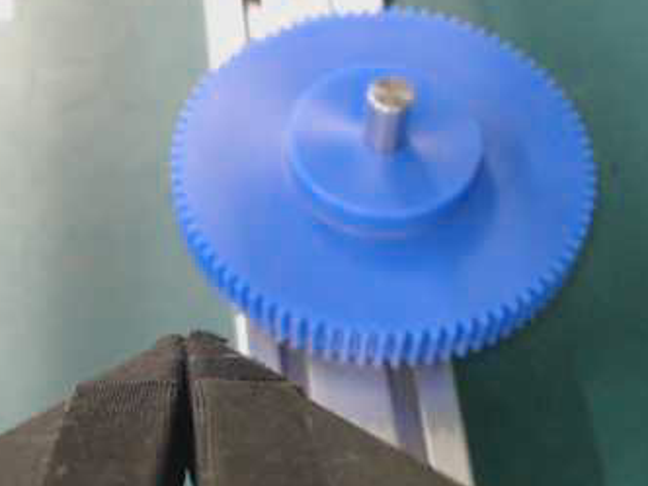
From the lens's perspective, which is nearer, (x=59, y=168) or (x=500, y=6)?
(x=59, y=168)

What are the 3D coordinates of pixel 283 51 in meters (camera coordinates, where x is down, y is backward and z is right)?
(-0.056, -0.381, -0.012)

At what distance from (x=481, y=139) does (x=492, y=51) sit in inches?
1.66

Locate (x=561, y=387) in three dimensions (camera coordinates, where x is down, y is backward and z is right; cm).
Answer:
(4.3, -38.5, 7.1)

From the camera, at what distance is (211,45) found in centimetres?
42.9

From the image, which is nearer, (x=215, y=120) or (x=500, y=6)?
(x=215, y=120)

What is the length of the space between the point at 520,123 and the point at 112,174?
0.449 ft

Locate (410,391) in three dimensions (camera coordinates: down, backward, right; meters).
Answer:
(0.043, -0.370, 0.025)

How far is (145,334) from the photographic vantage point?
1.273 ft

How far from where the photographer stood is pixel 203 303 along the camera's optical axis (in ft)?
1.30

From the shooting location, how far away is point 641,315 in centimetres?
40.0

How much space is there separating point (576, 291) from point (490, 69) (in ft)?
0.25

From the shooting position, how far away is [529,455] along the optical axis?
1.219ft

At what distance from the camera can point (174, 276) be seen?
40.1cm

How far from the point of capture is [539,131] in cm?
36.7

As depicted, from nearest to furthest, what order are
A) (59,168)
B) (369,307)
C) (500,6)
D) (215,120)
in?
(369,307) → (215,120) → (59,168) → (500,6)

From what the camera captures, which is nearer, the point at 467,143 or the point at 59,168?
the point at 467,143

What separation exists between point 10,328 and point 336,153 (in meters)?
0.12

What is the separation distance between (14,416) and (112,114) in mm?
118

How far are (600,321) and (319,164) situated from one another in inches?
4.36

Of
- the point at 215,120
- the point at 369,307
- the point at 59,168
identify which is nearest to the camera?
the point at 369,307

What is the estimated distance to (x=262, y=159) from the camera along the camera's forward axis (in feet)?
1.17

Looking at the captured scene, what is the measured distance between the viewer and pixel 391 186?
1.121 feet
